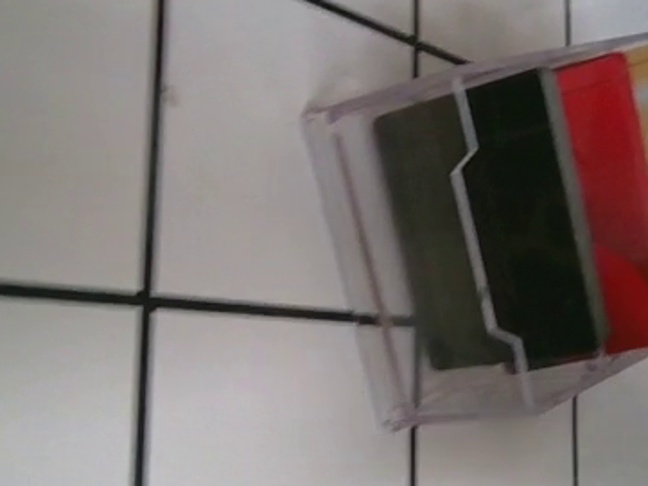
what depth is the spot at (x=620, y=257) at
1: 0.49 meters
2: 0.22 meters
3: 1.07 meters
Answer:
2
I'd like the distance from the camera to the spot at (x=282, y=399).
1: 0.13 meters
2: 0.20 meters
Answer:
2
Distance of the spot at (x=67, y=481) from the lens?
1: 0.16 meters
2: 0.11 meters
Answer:
1
Along the viewing direction, how far away is the spot at (x=103, y=130)?
1: 0.18 meters
2: 0.33 meters
Answer:
1
Could you estimate how far the spot at (x=194, y=458) is from the camera?
1: 0.34 meters
2: 0.18 meters
Answer:
2
Quick one: depth of the spot at (x=555, y=20)?
1: 0.49 meters
2: 0.21 meters
3: 0.32 meters
4: 0.74 meters
Answer:
3
What depth would a depth sensor at the camera report for the spot at (x=324, y=158)?
1: 0.81 meters
2: 0.34 meters
3: 0.53 meters
4: 0.22 meters
Answer:
4
